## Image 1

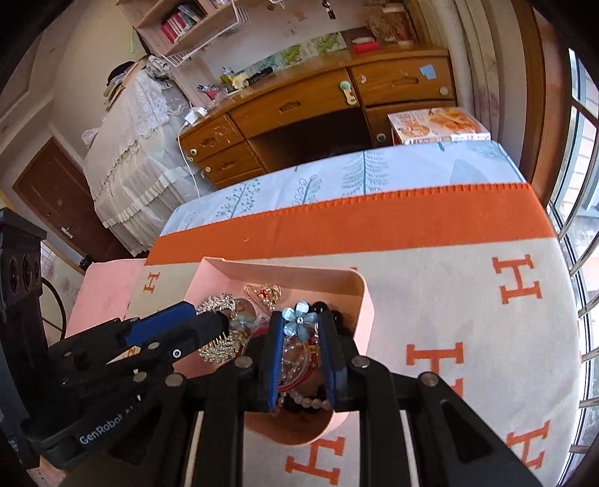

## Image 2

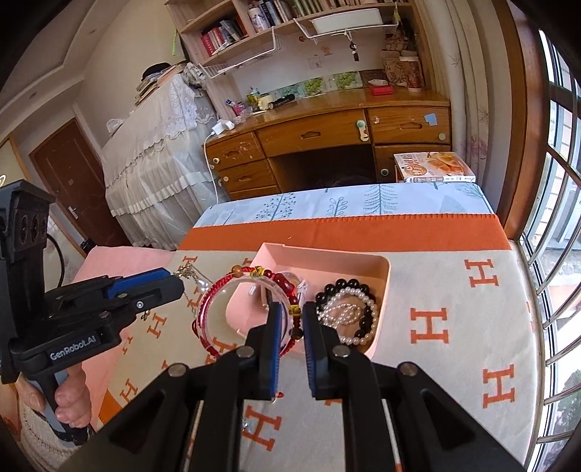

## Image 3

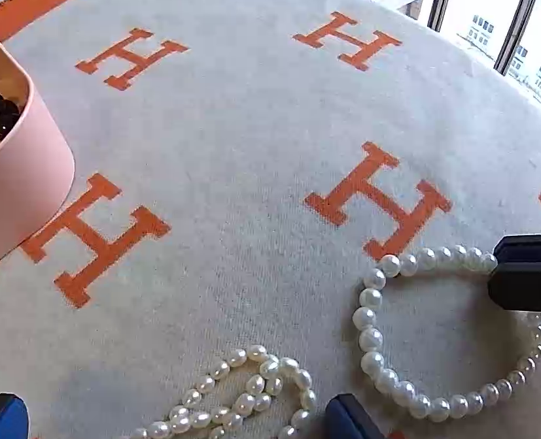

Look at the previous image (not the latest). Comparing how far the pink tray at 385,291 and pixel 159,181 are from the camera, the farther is pixel 159,181.
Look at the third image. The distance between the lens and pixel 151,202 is 15.1cm.
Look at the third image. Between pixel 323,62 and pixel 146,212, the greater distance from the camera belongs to pixel 323,62.
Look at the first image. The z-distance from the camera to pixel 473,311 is 13.7cm.
